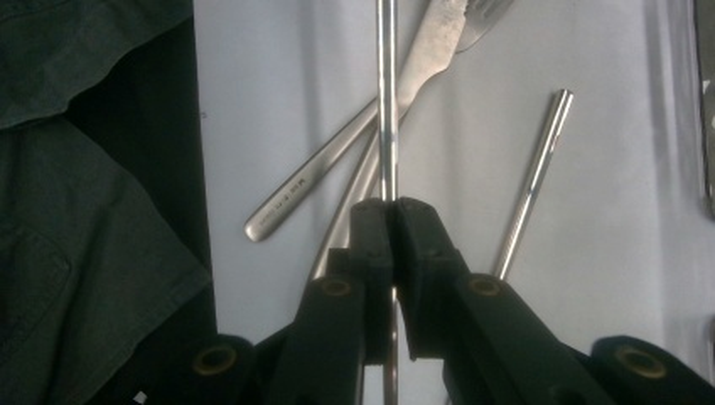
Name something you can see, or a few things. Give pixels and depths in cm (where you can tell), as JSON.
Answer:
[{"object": "dark sleeve", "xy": [83, 210], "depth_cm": 21.8}, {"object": "rod", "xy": [387, 102]}]

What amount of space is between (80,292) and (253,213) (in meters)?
0.135

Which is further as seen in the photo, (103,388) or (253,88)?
(103,388)

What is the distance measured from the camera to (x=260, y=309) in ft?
0.578

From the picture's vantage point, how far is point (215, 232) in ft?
0.574

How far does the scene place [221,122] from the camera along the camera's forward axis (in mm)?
176

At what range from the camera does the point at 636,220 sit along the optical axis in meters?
0.186

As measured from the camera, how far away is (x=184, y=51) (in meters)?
0.218

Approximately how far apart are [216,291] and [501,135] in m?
0.159

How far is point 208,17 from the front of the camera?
0.576ft

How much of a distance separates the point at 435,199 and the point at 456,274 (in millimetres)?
113

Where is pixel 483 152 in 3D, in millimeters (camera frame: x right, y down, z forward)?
(63, -25, 182)

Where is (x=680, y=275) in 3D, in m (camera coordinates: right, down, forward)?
(0.166, 0.038, 0.187)

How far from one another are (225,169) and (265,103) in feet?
0.122

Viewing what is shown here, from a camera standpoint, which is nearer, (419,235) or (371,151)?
(419,235)

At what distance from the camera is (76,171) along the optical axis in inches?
8.54

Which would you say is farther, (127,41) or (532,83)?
(127,41)

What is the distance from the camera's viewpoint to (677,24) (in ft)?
0.616
